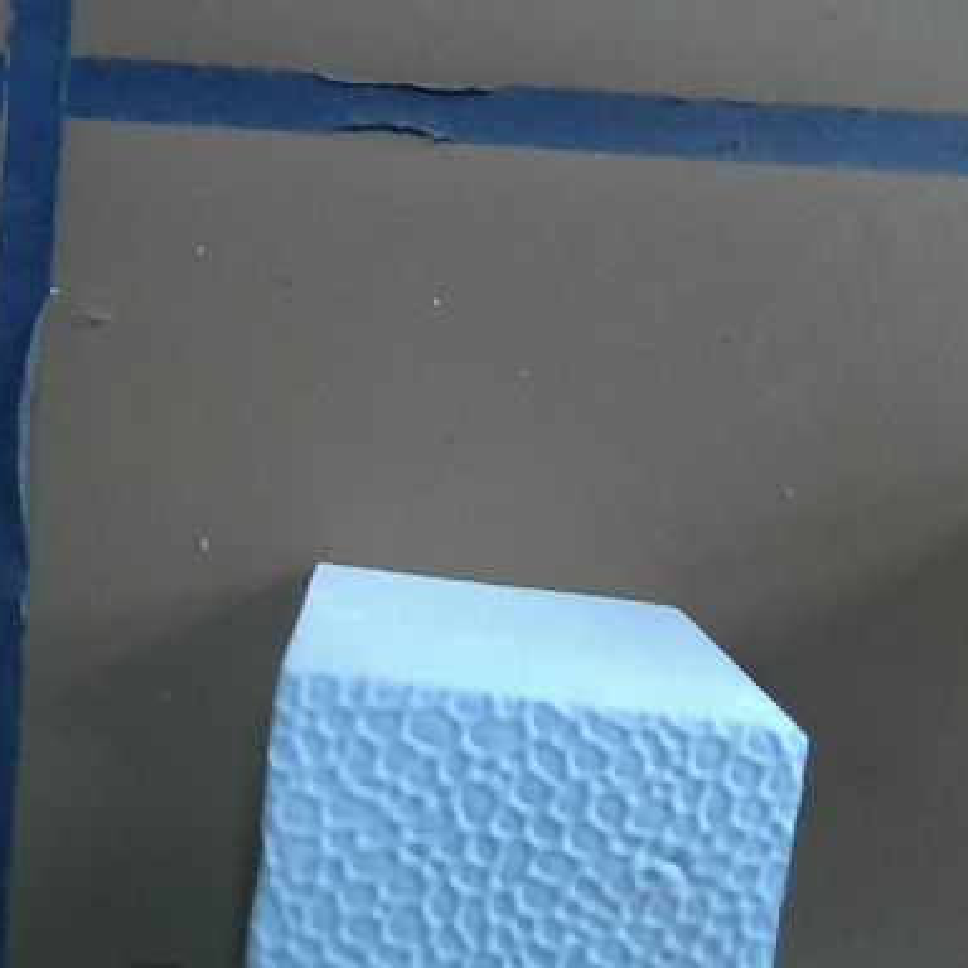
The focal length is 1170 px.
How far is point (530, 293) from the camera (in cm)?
18.9
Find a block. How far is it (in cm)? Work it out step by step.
Pixel: (520, 777)
Opposite edges: (268, 763), (794, 819)
Size in the image = sqrt((794 - 268)^2 + (819 - 763)^2) = 529 px
Actual size ≈ 5.8 cm
Depth = focal length * actual size / size in the image = 1170 * 5.8 / 529 = 12.8 cm
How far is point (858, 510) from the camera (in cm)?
19.1
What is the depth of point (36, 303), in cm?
18.6
